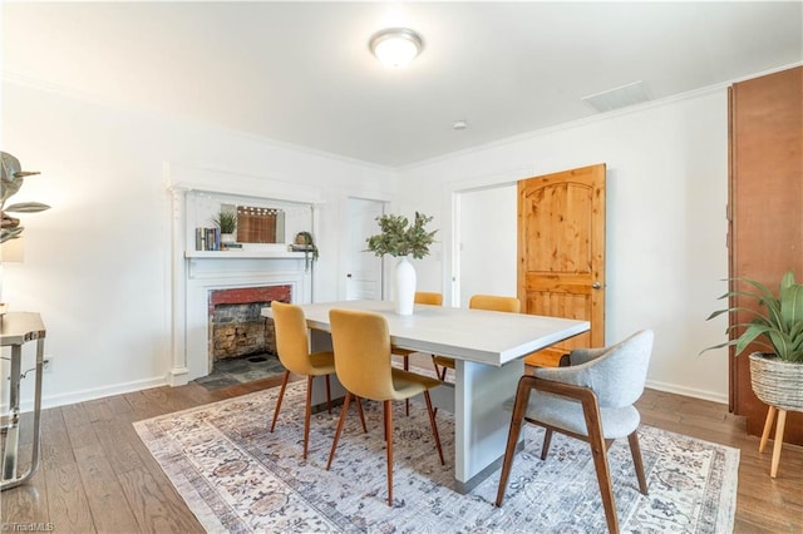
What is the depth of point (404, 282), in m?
2.494
